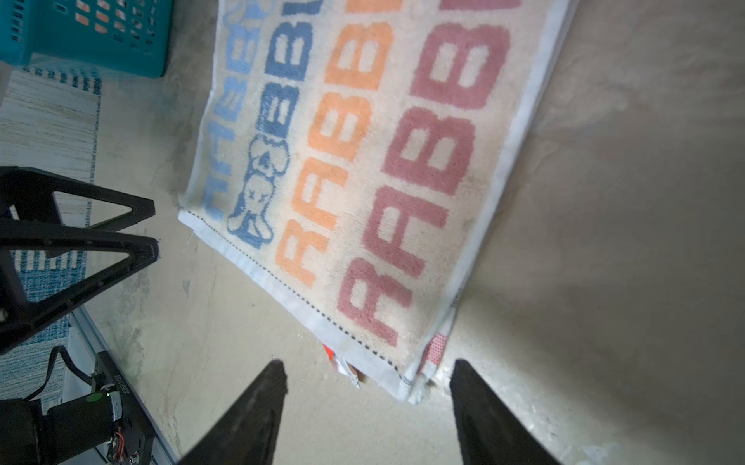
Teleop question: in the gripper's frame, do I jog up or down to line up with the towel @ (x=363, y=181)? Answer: Up.
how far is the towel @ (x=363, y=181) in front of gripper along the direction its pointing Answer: Approximately 9.3 centimeters.
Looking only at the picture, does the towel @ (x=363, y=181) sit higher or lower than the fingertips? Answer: Higher.
